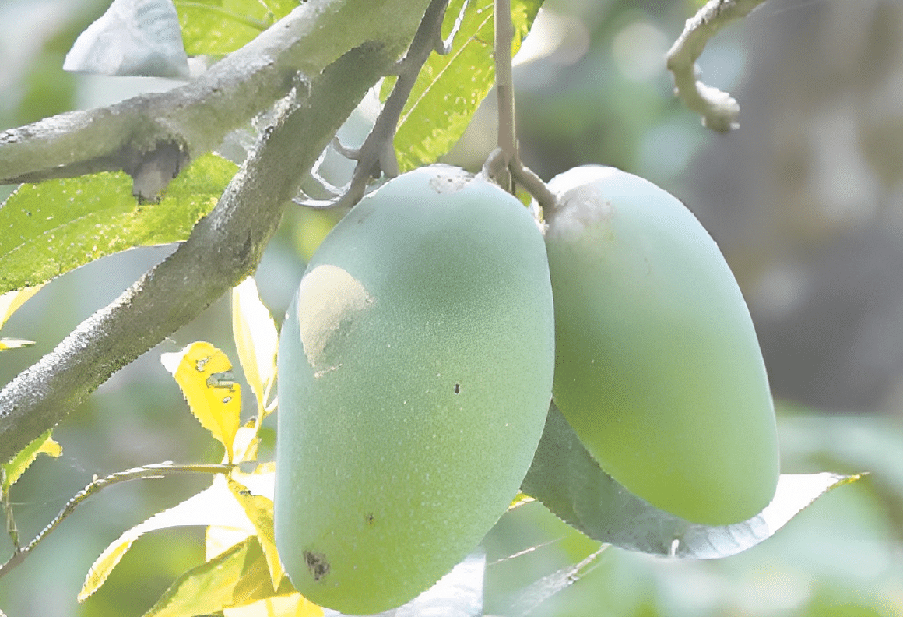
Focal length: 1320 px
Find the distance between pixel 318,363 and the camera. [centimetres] Close to 29.9 centimeters.
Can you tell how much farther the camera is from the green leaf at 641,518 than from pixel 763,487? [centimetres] By about 5.3 centimeters.
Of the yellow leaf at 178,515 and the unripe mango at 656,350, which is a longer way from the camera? The yellow leaf is further.
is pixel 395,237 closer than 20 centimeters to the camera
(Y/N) N.
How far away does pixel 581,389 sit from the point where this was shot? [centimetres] It's 32.9 centimeters away.
